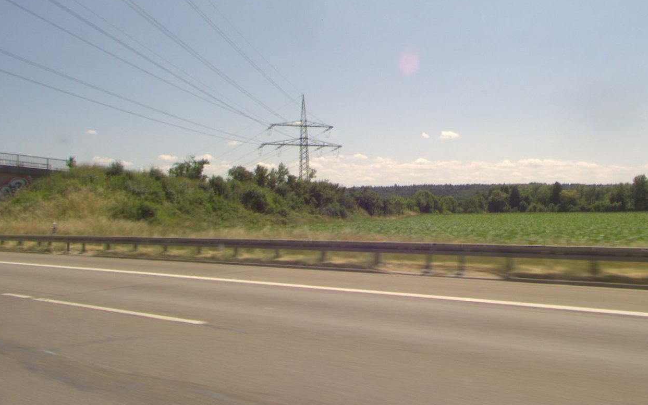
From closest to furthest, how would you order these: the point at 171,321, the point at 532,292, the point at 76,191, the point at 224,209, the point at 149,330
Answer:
the point at 149,330, the point at 171,321, the point at 532,292, the point at 76,191, the point at 224,209

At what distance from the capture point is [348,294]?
10.3 meters

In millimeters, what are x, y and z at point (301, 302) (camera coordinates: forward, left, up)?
(9481, 394, -1771)

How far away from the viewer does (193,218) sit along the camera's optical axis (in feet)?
159

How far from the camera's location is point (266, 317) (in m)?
8.03

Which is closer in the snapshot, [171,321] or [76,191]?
[171,321]

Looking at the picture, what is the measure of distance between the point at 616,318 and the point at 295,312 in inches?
198

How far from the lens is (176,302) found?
32.1 feet

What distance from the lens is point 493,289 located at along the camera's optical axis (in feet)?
35.2

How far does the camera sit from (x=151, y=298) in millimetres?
10255

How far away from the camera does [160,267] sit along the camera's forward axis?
667 inches

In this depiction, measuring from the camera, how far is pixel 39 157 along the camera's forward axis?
49.0 m

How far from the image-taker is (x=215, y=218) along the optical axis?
5020 centimetres

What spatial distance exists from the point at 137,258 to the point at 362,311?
49.0 feet

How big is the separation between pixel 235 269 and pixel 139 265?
13.4 feet

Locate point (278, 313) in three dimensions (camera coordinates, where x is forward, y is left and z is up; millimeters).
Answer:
(8395, 721, -1734)

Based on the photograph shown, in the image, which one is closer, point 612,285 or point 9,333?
point 9,333

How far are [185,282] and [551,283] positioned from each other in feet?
28.8

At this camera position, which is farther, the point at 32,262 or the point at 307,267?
the point at 32,262

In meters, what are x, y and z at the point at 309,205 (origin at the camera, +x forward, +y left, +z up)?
(78.00, 2.03, -0.49)

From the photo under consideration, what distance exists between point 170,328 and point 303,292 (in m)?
3.80

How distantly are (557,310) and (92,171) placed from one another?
163ft

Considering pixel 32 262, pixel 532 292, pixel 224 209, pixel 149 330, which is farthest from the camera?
pixel 224 209
